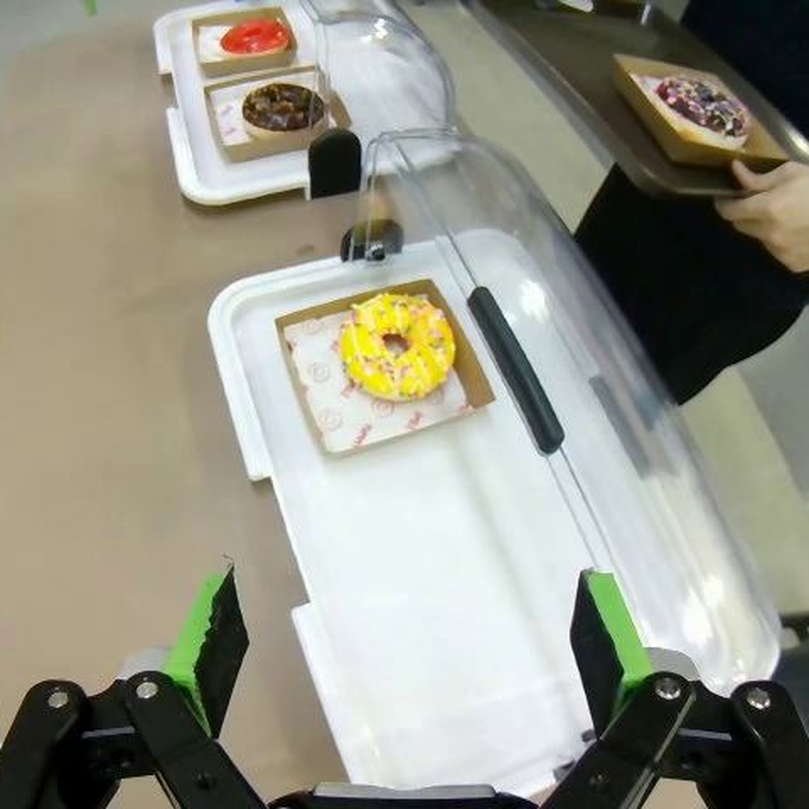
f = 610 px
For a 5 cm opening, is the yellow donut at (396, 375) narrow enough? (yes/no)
no
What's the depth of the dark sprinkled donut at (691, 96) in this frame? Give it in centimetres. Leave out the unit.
42.1
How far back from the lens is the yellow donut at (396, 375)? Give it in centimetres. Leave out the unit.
48.0
